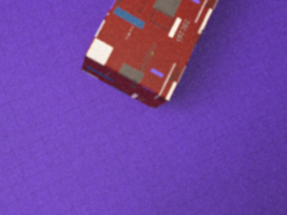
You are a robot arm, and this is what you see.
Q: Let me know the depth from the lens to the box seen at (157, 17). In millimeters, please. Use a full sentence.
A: The range from the camera to the box seen at (157, 17) is 245 mm.
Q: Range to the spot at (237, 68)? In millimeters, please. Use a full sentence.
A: The distance from the camera to the spot at (237, 68) is 300 mm.
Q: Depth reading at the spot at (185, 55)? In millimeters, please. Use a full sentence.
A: The distance from the camera to the spot at (185, 55) is 246 mm.
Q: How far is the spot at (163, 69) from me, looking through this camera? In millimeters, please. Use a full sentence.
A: Measured from the camera, the spot at (163, 69) is 242 mm away.
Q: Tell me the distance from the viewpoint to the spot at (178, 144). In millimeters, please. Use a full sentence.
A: The spot at (178, 144) appears at a camera distance of 281 mm.
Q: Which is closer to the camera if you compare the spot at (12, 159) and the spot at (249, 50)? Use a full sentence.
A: In the depth comparison of the spot at (12, 159) and the spot at (249, 50), the closer one is the spot at (12, 159).
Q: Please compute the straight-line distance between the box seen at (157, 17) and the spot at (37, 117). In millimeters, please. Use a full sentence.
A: The direct distance between the box seen at (157, 17) and the spot at (37, 117) works out to 105 mm.
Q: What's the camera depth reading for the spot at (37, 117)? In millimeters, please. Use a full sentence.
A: From the lens, the spot at (37, 117) is about 261 mm away.
